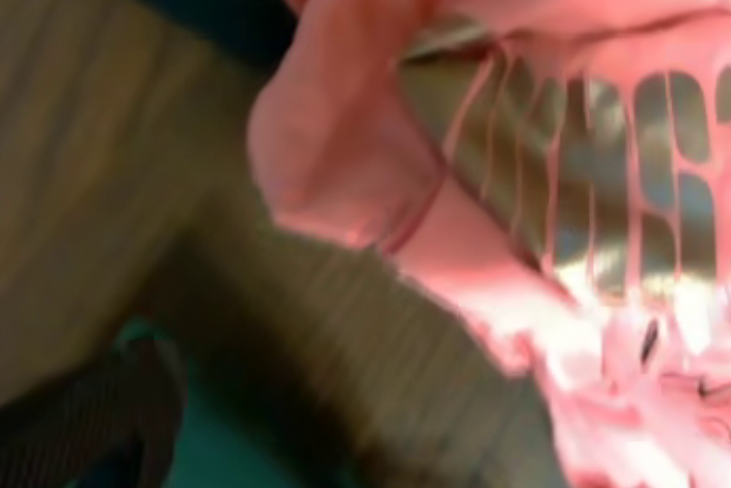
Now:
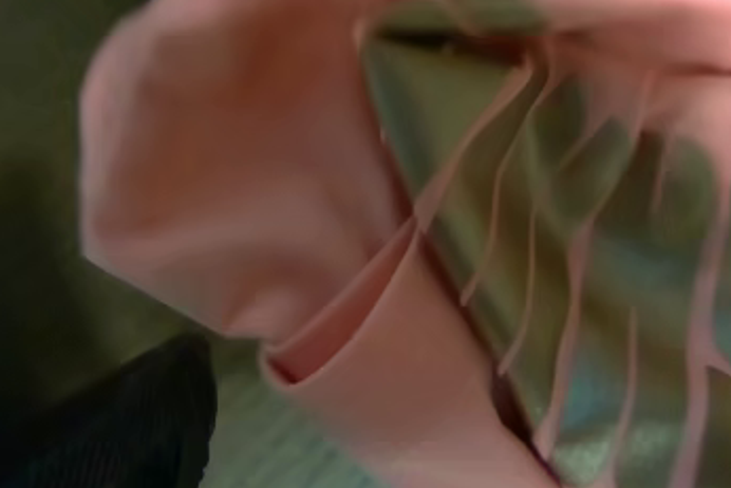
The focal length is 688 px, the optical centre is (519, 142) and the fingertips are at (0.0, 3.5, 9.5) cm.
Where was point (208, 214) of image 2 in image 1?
[334, 186]
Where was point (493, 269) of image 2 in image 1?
[493, 178]
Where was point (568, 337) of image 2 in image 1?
[551, 207]
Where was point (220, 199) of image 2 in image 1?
[339, 177]
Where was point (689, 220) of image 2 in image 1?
[612, 125]
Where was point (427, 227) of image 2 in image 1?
[452, 163]
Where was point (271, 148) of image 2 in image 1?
[361, 142]
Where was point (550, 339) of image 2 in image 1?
[540, 210]
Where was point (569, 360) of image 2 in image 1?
[553, 220]
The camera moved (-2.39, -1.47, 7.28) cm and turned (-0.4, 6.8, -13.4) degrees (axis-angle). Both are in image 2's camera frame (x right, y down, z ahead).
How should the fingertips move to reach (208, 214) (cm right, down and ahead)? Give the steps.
Same point in image 1: (334, 186)
Lens distortion: small
With the camera's turn undone = (334, 186) rotated by (0.4, -6.8, 13.4) degrees = (239, 127)
Shift in y = 127 − 214 = -87 px
Pixels from centre = 127 − 142 = -15 px
Depth = (focal length × move down − pixels from centre × move ahead) ÷ shift = (688 × (-1.47) − (-15) × 7.28) ÷ (-87) = (-1011.36 − (-109.2)) ÷ (-87) = -902.16 ÷ (-87) = 10.4 cm
Right of the camera = (x − centre x) × depth ÷ focal length = (208 − 519) × 10.4 ÷ 688 = -4.7 cm
Down from the camera = (y − centre y) × depth ÷ focal length = (214 − 142) × 10.4 ÷ 688 = 1.1 cm
From the fingertips = (right, down, depth) − fingertips = (-4.7, 1.1, 10.4) − (0.0, 3.5, 9.5) = (-4.7, -2.4, 0.9) cm
Between the fingers? no
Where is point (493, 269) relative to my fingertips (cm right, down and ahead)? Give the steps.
Same point in image 1: (493, 178)
Lens distortion: small
With the camera's turn undone = (493, 178) rotated by (0.4, -6.8, 13.4) degrees = (404, 157)
Shift in y = 157 − 269 = -112 px
Pixels from centre = 157 − 142 = 15 px
Depth = (focal length × move down − pixels from centre × move ahead) ÷ shift = (688 × (-1.47) − 15 × 7.28) ÷ (-112) = (-1011.36 − 109.2) ÷ (-112) = -1120.56 ÷ (-112) = 10.0 cm
Right of the camera = (x − centre x) × depth ÷ focal length = (493 − 519) × 10.0 ÷ 688 = -0.4 cm
Down from the camera = (y − centre y) × depth ÷ focal length = (269 − 142) × 10.0 ÷ 688 = 1.8 cm
From the fingertips = (right, down, depth) − fingertips = (-0.4, 1.8, 10.0) − (0.0, 3.5, 9.5) = (-0.4, -1.7, 0.5) cm
Between the fingers? maybe
